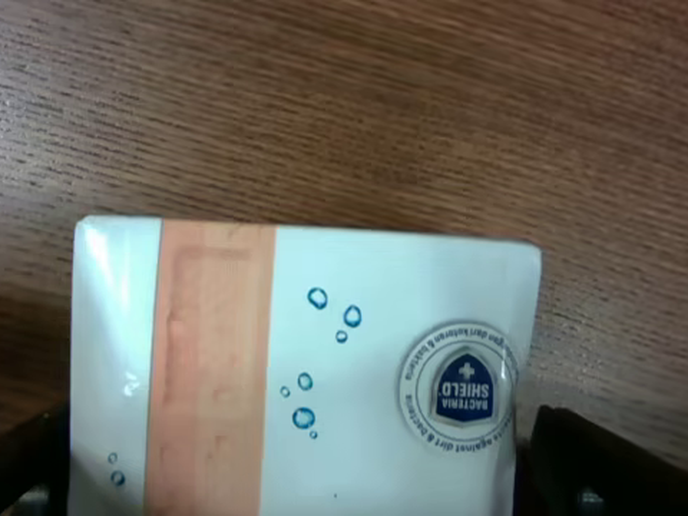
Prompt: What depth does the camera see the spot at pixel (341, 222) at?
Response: 118 mm.

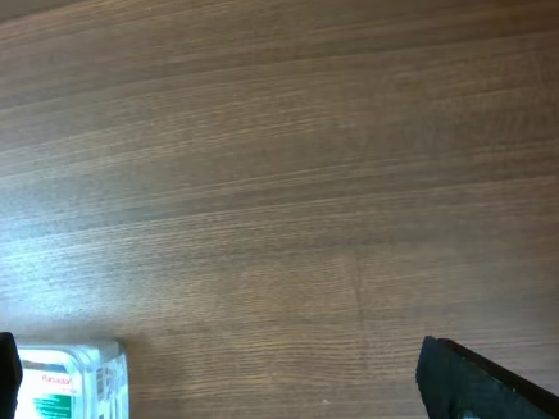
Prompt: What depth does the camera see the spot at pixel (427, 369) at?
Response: 98 mm.

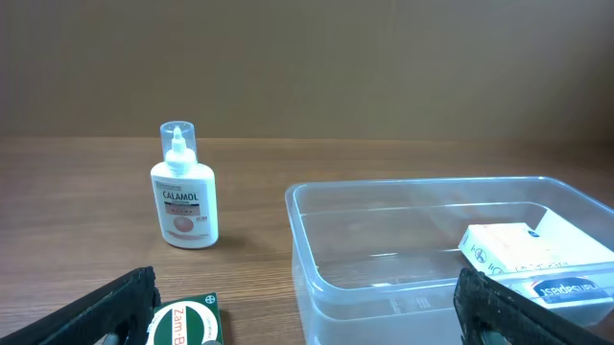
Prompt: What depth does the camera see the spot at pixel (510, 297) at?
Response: 72 mm.

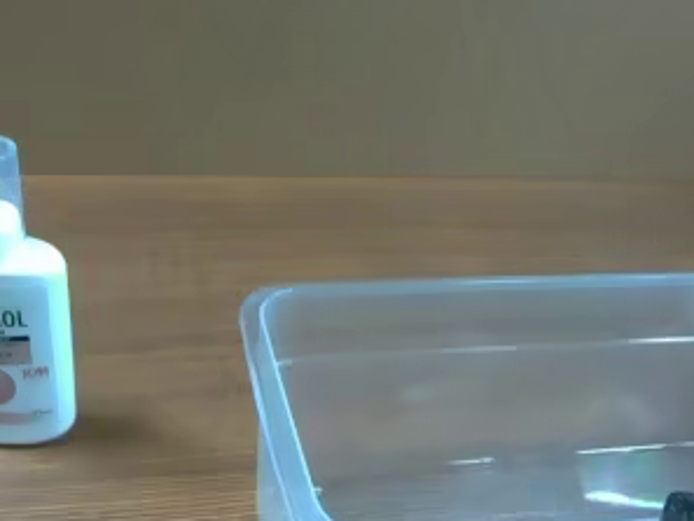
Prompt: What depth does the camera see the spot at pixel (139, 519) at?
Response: 308 mm.

